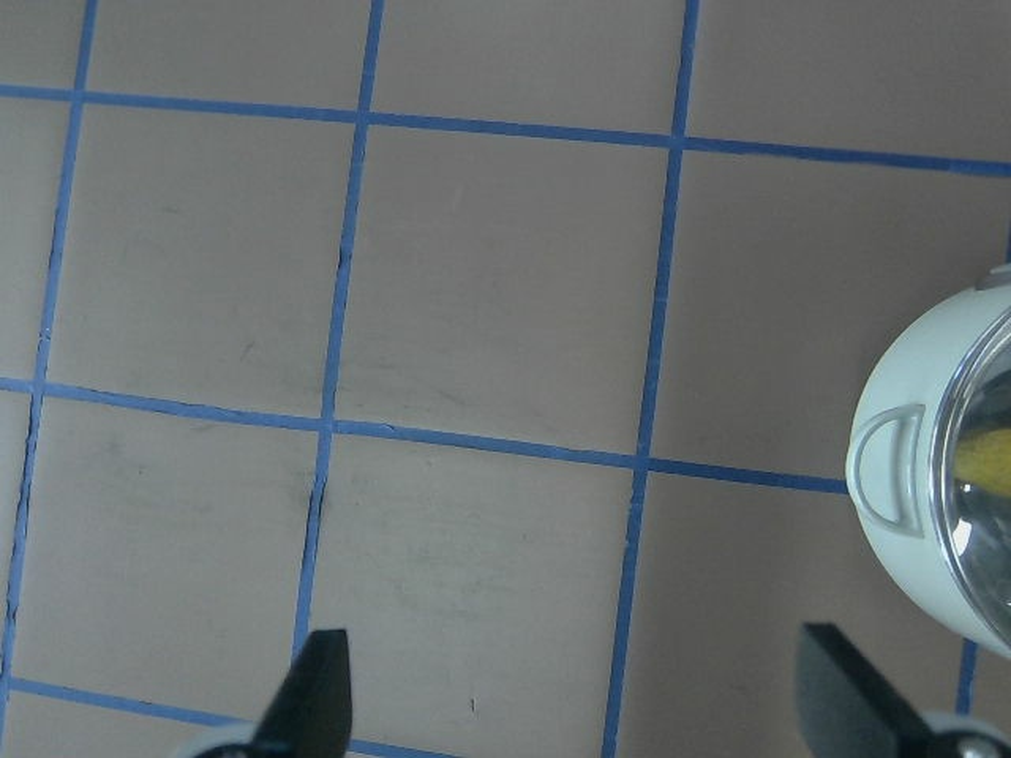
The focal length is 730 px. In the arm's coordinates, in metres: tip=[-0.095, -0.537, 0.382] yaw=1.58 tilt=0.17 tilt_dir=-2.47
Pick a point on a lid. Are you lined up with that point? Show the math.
Lid: at (970, 450)
Going straight down, the gripper lands at: (582, 474)
Offset right in the picture ≈ 0.232 m
Offset up in the picture ≈ 0.021 m
Picture right, in the arm's axes = (cos(yaw), sin(yaw)) = (cos(1.58), sin(1.58)) = (-0.009, 1.000)
Picture up, in the arm's axes = (-sin(yaw), cos(yaw)) = (-1.000, -0.009)
Move = offset right × picture right + offset up × picture up = 0.232 × (-0.009, 1.000) + 0.021 × (-1.000, -0.009) = (-0.023, 0.232) m
Goal = tip + move = (-0.095, -0.537) + (-0.023, 0.232) = (-0.118, -0.305) m
Length of the move = √((-0.023)² + 0.232²) = 0.233 m
Lined up (within 0.02 m)? 0.233 ≥ 0.02, so no
